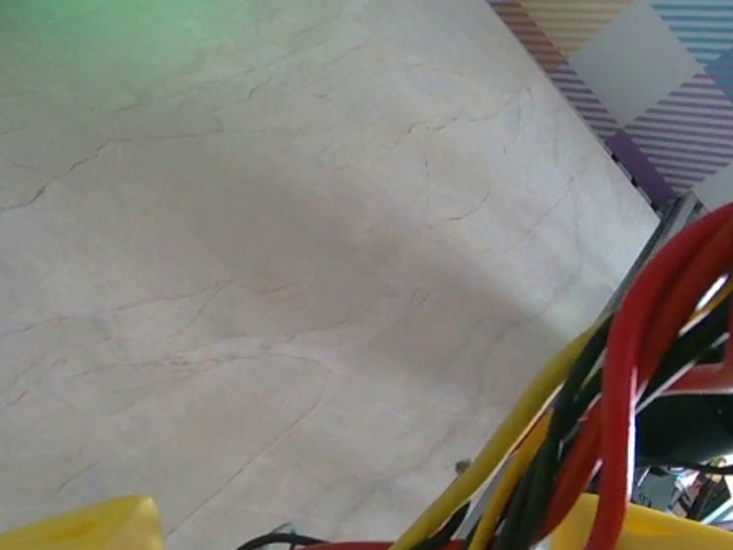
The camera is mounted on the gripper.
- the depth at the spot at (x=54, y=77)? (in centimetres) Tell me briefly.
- The camera is 29.3 cm from the spot at (x=54, y=77).
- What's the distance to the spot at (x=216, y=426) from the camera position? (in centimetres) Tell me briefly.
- It's 26.1 cm away.
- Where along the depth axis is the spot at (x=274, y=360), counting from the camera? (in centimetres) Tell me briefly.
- Looks like 29.0 cm.
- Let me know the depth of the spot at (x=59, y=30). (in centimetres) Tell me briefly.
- About 30.6 cm from the camera.
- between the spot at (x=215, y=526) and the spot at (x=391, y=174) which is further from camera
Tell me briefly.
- Probably the spot at (x=391, y=174).
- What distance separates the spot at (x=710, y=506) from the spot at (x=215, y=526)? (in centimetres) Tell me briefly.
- Around 33.6 cm.
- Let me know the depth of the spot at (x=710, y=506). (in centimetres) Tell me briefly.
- The spot at (x=710, y=506) sits about 41.7 cm away.
